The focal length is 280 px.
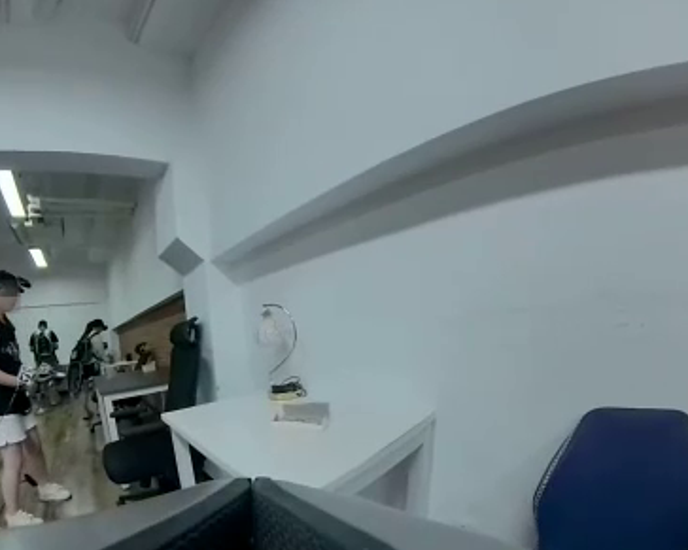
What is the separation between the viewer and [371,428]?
0.71m

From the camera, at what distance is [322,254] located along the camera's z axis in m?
1.15

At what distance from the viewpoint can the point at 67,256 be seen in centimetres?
361.5

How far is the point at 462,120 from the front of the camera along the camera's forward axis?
670 millimetres

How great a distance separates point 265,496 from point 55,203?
3988 mm

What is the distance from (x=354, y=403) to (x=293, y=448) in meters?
0.46

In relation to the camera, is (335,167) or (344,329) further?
(344,329)

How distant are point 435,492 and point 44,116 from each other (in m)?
2.54

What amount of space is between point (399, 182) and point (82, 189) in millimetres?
3684

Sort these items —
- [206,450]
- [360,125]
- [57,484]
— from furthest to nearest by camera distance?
[57,484] → [360,125] → [206,450]

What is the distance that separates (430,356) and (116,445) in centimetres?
151.1

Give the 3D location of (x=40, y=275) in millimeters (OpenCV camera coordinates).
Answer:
(-5073, -347, 3216)

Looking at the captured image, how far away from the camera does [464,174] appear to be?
824 millimetres

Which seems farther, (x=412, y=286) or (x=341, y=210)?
(x=341, y=210)

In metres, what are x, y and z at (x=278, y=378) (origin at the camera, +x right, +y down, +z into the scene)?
(-0.302, 0.499, 1.294)

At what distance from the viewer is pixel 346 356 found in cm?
105.0

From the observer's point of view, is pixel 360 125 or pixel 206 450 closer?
pixel 206 450

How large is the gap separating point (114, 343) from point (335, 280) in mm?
5152

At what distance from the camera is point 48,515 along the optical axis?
69.4 cm

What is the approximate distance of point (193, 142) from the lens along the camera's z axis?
1626mm

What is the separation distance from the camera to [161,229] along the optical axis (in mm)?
1543

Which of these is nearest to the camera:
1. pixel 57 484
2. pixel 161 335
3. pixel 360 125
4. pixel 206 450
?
pixel 206 450

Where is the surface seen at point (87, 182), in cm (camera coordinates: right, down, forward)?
(-286.7, -130.6, 254.4)
